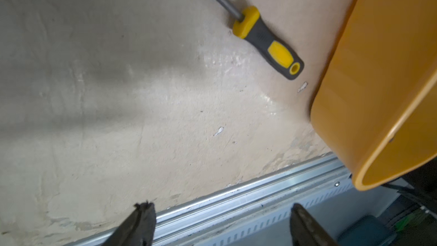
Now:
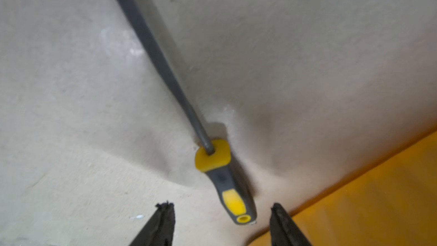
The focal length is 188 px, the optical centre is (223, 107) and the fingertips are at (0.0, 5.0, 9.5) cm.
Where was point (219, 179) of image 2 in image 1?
[259, 38]
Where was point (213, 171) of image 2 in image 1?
[251, 32]
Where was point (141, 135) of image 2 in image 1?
[187, 45]
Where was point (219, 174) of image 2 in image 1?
[257, 33]
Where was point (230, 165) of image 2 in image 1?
[262, 20]
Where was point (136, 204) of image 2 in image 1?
[213, 118]
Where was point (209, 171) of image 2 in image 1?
[248, 35]
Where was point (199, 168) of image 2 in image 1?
[239, 36]
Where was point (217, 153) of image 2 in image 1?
[246, 16]
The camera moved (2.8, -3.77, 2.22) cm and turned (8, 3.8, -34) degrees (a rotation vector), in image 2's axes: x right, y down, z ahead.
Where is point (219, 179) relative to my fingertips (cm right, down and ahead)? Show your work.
In image 1: (259, 38)
Lens distortion: small, but non-square pixels can throw off triangulation
Depth by eye: about 8.6 cm
Right of the camera: about -0.2 cm
Down from the camera: about 3.1 cm
From the fingertips = (right, down, depth) - fingertips = (-0.2, 3.1, 8.6) - (0.0, 5.0, 9.5) = (-0.2, -1.9, -0.9) cm
If I closed now, would that point be between the fingertips? no
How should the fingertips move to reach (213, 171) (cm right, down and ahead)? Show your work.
In image 1: (251, 32)
Lens distortion: small, but non-square pixels can throw off triangulation
Depth by eye: about 8.3 cm
Right of the camera: about -0.5 cm
Down from the camera: about 2.7 cm
From the fingertips = (right, down, depth) - fingertips = (-0.5, 2.7, 8.3) - (0.0, 5.0, 9.5) = (-0.5, -2.3, -1.2) cm
If I closed now, would that point be between the fingertips? no
